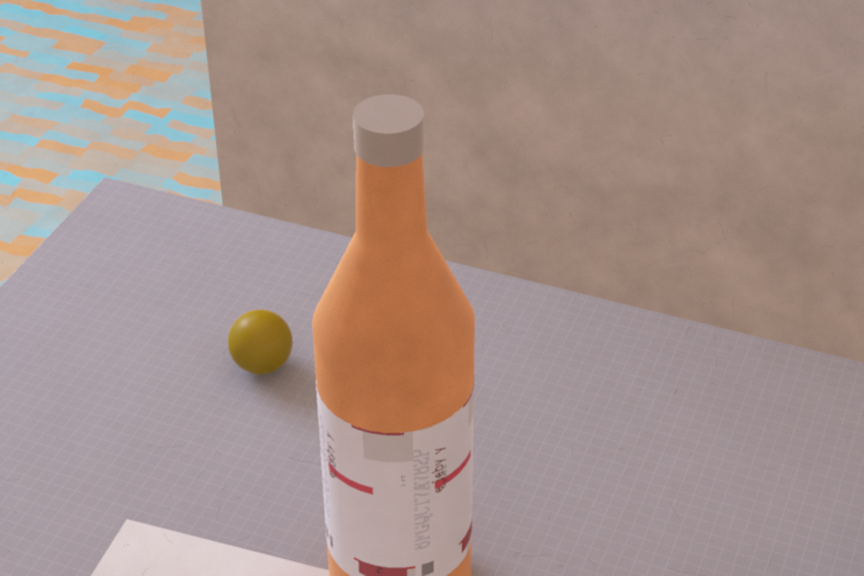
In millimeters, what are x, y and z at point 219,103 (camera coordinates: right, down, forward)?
(-173, -151, 1336)

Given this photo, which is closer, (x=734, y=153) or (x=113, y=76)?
(x=734, y=153)

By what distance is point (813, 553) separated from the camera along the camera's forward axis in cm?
90.0

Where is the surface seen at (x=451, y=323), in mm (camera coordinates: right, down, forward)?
(9, 16, 744)

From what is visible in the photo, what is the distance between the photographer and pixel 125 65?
278.6 centimetres

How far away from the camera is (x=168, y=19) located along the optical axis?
2.904 m

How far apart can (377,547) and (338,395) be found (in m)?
0.097

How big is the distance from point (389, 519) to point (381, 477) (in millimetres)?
29

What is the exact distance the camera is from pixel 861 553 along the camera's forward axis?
900mm

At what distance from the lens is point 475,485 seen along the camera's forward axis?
37.05 inches

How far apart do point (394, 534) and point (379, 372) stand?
10.6cm

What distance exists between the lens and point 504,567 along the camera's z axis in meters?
0.893

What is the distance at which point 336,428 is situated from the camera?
0.775m

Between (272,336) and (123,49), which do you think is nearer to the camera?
(272,336)

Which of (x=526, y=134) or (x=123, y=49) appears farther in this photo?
(x=123, y=49)

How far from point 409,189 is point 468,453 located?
160 mm

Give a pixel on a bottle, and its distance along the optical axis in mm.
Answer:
(394, 371), 737 mm

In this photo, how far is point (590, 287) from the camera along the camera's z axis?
1.304m
